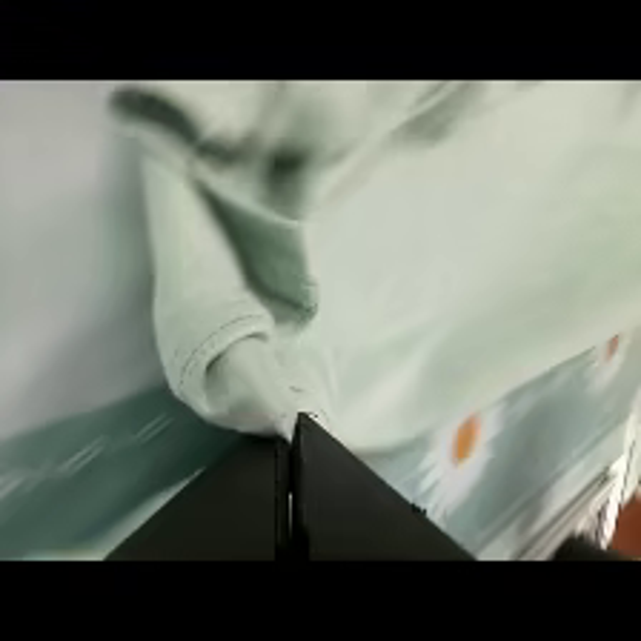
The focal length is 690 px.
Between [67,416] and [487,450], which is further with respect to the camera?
[487,450]

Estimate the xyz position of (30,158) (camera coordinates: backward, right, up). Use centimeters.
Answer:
(-24.8, -9.7, 6.3)

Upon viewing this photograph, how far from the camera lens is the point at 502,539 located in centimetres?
66.1

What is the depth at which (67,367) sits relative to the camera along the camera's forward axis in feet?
0.917

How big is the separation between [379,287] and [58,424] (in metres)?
0.210

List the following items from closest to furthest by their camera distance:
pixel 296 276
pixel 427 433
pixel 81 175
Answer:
pixel 81 175
pixel 296 276
pixel 427 433

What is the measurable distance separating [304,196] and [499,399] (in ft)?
1.033

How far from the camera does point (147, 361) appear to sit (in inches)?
12.15

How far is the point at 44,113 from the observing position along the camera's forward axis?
9.80 inches

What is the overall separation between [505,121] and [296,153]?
201 mm

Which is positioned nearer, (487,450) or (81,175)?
(81,175)

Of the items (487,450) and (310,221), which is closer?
(310,221)

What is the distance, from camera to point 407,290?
0.442 m

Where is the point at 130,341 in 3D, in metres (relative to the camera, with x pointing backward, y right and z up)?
(-0.298, -0.073, -0.005)

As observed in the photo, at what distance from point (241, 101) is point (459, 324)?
26.1 cm

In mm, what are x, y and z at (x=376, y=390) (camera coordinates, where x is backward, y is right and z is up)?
(-449, 51, -39)

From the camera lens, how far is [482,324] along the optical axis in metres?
0.527

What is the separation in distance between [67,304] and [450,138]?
269 mm

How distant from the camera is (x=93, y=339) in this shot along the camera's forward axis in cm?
28.4

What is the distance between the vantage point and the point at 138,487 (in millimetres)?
325

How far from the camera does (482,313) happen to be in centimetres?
52.2

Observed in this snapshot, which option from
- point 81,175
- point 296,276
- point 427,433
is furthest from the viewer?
point 427,433

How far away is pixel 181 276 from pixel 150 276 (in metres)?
0.013
